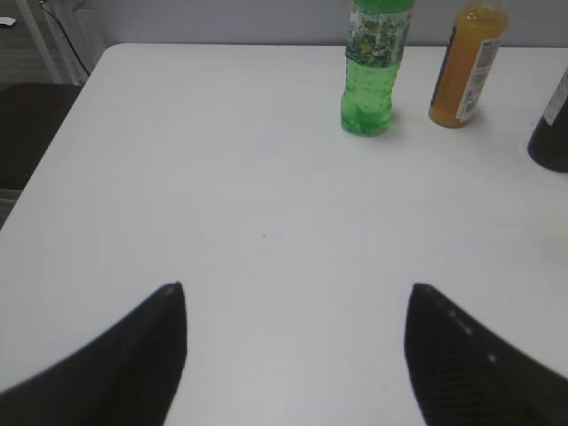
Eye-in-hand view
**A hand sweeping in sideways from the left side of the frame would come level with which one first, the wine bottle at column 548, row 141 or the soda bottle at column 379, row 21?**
the soda bottle

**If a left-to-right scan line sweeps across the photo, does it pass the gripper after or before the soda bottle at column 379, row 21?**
before

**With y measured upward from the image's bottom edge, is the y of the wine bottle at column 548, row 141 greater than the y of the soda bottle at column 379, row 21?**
no

